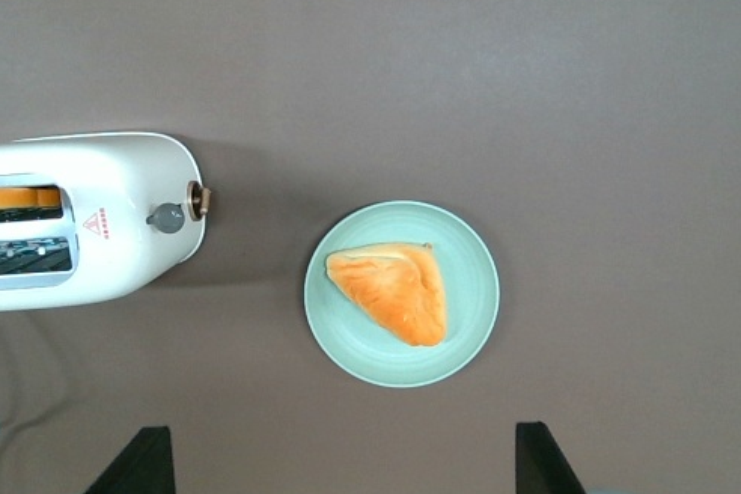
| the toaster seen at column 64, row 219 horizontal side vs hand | Left. |
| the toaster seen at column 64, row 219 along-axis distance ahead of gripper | 29.3 centimetres. |
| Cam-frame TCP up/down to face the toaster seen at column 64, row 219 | Up. |
